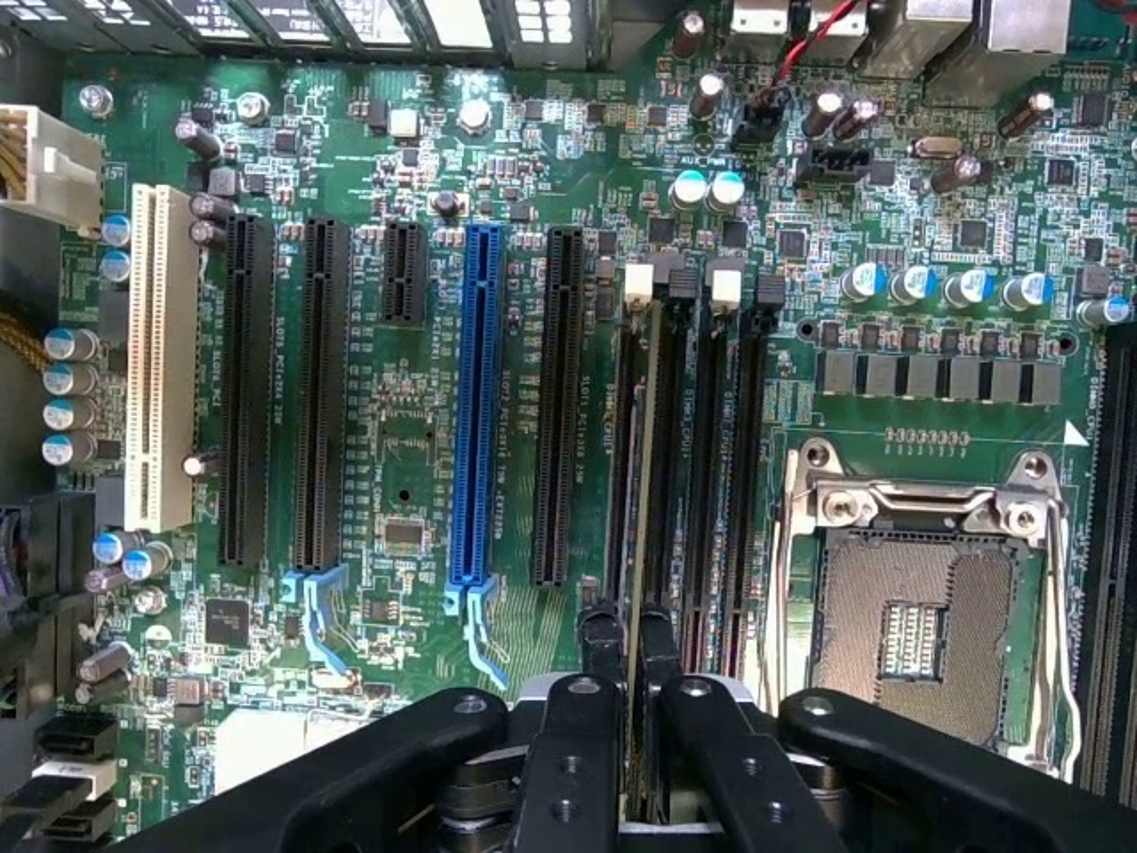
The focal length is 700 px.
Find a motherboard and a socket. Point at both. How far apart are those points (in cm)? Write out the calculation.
Motherboard: at (411, 461), depth ~ 18.5 cm
Socket: at (915, 613), depth ~ 18.1 cm
Difference across the image ~ 13.8 cm
Depth difference = 18.5 - 18.1 = 0.4 cm
Straight-line distance = sqrt(difference across the image**2 + depth difference**2) = sqrt(13.8**2 + 0.4**2) = 13.8 cm
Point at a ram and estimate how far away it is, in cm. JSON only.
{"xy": [635, 482], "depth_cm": 18.1}
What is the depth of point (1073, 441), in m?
0.179
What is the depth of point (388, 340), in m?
0.184
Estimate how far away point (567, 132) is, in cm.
18.0
